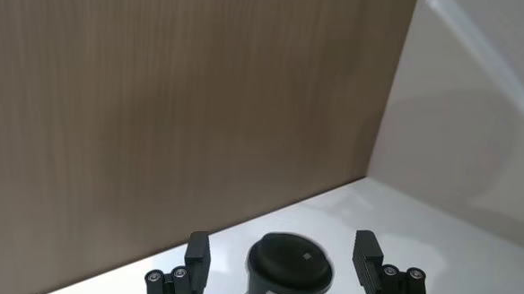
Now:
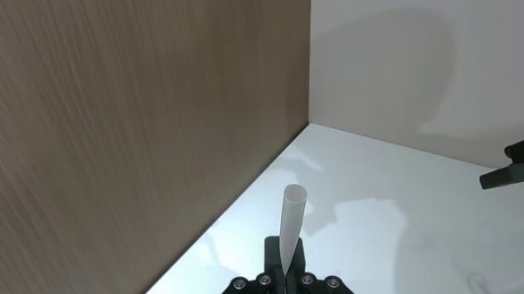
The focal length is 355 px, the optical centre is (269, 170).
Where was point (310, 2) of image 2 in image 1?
[395, 71]
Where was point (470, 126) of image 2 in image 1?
[520, 208]
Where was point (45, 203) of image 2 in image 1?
[179, 105]
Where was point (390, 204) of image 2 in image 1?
[431, 250]
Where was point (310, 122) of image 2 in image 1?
[367, 176]
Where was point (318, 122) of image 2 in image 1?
[375, 177]
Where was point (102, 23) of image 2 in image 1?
[264, 4]
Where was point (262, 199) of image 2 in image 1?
[313, 212]
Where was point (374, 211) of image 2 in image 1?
[415, 250]
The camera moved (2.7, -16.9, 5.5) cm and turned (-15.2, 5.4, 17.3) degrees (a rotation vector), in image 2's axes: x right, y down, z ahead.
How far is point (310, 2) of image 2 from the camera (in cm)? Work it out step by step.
Match in image 1: (395, 71)
Lens distortion: small
Without the rotation = (395, 71) rotated by (15.2, -5.4, -17.3) degrees = (319, -69)
Parallax in y = -69 - 2 = -71 px
Pixels from centre = -69 - 170 = -239 px
Depth = (focal length · move down - pixels from centre · move ahead) / parallax = (355 · (-16.9) - (-239) · 5.5) / (-71) = (-5999.5 - (-1314.5)) / (-71) = -4685 / (-71) = 66.0 cm
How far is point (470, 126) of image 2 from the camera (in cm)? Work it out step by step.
Match in image 1: (520, 208)
Lens distortion: small
Without the rotation = (520, 208) rotated by (15.2, -5.4, -17.3) degrees = (466, 45)
Parallax in y = 45 - 126 = -81 px
Pixels from centre = 45 - 170 = -125 px
Depth = (focal length · move down - pixels from centre · move ahead) / parallax = (355 · (-16.9) - (-125) · 5.5) / (-81) = (-5999.5 - (-687.5)) / (-81) = -5312 / (-81) = 65.6 cm
